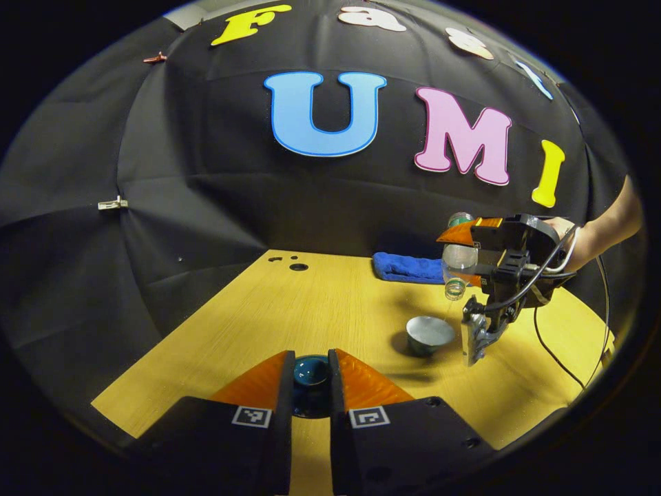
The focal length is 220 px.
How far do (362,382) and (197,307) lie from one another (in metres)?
0.787

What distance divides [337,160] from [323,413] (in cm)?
62.6

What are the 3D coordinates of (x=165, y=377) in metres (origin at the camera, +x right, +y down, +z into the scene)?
(-0.213, 0.195, 0.184)

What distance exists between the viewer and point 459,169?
556mm

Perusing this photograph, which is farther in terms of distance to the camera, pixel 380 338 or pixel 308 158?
pixel 308 158

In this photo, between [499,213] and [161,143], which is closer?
[161,143]

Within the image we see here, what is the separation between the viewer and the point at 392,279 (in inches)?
23.79

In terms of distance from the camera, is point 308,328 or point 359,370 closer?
point 359,370

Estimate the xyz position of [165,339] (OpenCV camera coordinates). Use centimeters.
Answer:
(-26.3, 16.8, 25.9)

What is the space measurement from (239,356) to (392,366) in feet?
0.731

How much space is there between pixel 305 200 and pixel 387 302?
0.407 m

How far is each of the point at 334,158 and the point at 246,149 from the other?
0.852 ft

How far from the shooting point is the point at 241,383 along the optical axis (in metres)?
0.080

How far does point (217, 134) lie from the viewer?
53.1 cm

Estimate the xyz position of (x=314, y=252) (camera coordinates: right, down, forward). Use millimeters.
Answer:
(-56, 17, 770)

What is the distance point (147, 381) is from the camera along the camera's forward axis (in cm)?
16.2

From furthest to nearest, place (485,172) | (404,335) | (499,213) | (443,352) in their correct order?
1. (499,213)
2. (485,172)
3. (404,335)
4. (443,352)

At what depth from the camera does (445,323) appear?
0.326m

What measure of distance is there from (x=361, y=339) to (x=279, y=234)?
1.642 feet

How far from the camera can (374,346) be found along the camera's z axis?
32.5 cm

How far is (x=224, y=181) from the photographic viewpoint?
61.3 centimetres

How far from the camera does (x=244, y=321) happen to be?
14.24 inches

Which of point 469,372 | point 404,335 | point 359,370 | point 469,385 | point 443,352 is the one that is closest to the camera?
point 359,370
